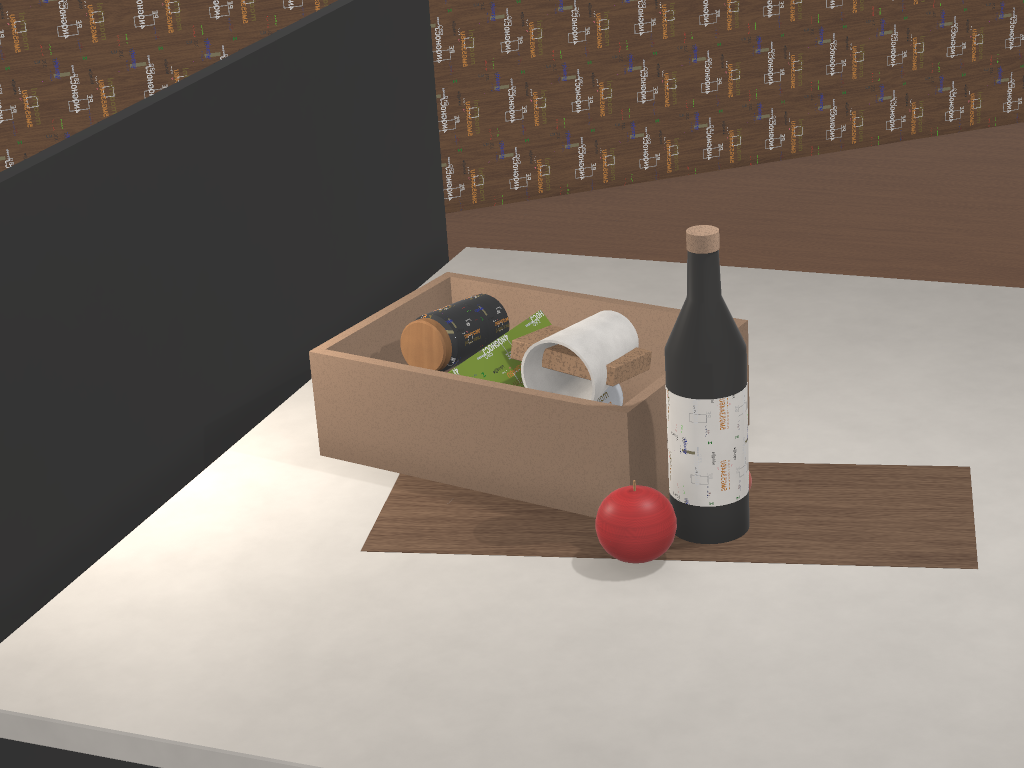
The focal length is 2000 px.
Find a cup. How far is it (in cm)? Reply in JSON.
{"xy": [591, 347], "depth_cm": 200.5}
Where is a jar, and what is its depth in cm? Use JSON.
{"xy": [453, 332], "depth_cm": 211.1}
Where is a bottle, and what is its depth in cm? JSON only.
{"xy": [707, 405], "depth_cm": 183.7}
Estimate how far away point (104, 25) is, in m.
4.71
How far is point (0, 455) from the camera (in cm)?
183.3
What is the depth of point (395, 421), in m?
2.06
